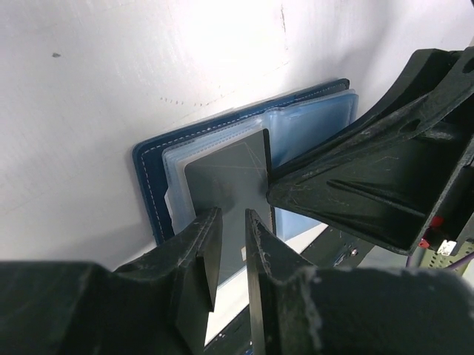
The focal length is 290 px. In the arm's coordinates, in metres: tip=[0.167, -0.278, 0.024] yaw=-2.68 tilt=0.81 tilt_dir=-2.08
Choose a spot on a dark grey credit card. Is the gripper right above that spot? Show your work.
Dark grey credit card: pixel (226, 178)
Where the gripper would land: (219, 203)
Error right in the image: about 0.006 m
Error up in the image: about 0.014 m
Image right, in the arm's axes = (cos(yaw), sin(yaw)) = (cos(-2.68), sin(-2.68)) = (-0.895, -0.445)
Image up, in the arm's axes = (-sin(yaw), cos(yaw)) = (0.445, -0.895)
Move = error right * image right + error up * image up = 0.006 * (-0.895, -0.445) + 0.014 * (0.445, -0.895) = (0.001, -0.015) m
Goal = tip + move = (0.167, -0.278) + (0.001, -0.015) = (0.168, -0.293) m
Length of the move = sqrt(0.001^2 + (-0.015)^2) = 0.015 m
Lined up (within 0.02 m)? 0.015 < 0.02, so yes
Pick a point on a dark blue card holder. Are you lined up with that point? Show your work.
Dark blue card holder: pixel (149, 178)
Where the gripper would land: (219, 203)
Error right in the image: about -0.033 m
Error up in the image: about 0.024 m
Image right, in the arm's axes = (cos(yaw), sin(yaw)) = (cos(-2.68), sin(-2.68)) = (-0.895, -0.445)
Image up, in the arm's axes = (-sin(yaw), cos(yaw)) = (0.445, -0.895)
Move = error right * image right + error up * image up = -0.033 * (-0.895, -0.445) + 0.024 * (0.445, -0.895) = (0.040, -0.007) m
Goal = tip + move = (0.167, -0.278) + (0.040, -0.007) = (0.207, -0.285) m
Length of the move = sqrt(0.040^2 + (-0.007)^2) = 0.041 m
Lined up (within 0.02 m)? 0.041 >= 0.02, so no
